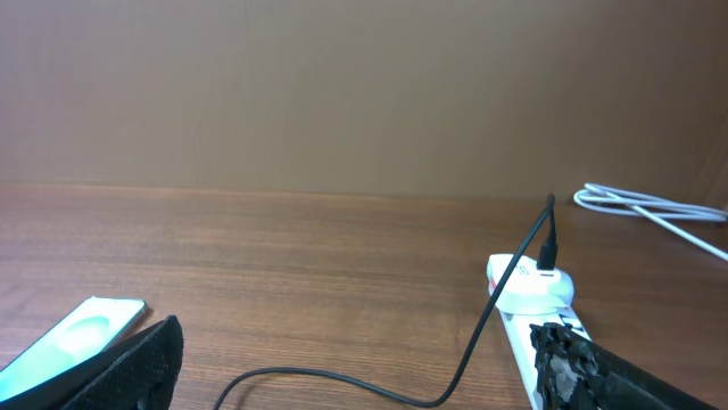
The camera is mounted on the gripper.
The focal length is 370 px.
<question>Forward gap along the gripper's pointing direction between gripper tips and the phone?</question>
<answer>Approximately 7.7 inches.</answer>
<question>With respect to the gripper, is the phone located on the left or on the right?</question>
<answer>Easy: left.</answer>
